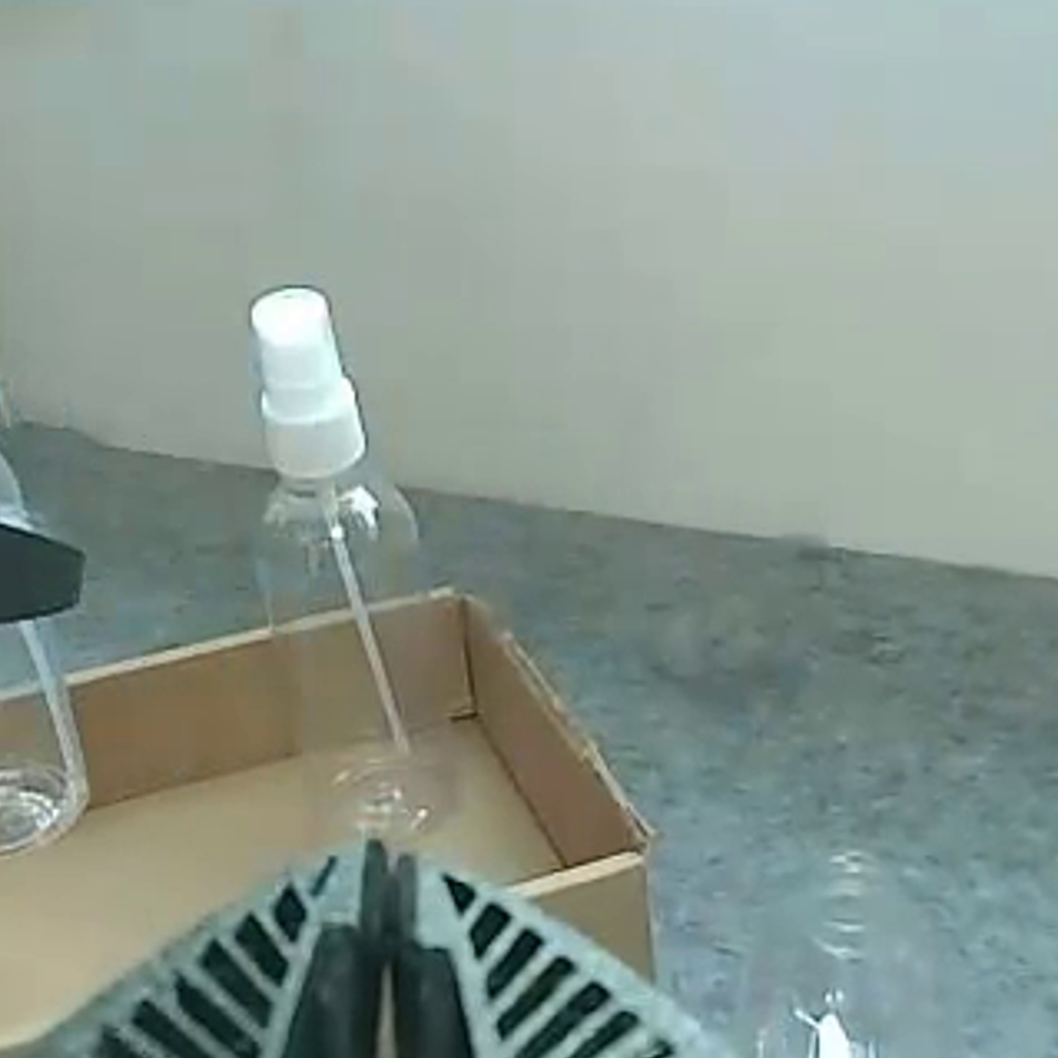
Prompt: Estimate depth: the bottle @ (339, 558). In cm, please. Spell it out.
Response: thirty-six centimetres

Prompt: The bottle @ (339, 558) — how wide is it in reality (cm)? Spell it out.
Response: four centimetres

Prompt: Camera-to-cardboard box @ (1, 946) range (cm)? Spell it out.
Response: thirty-seven centimetres

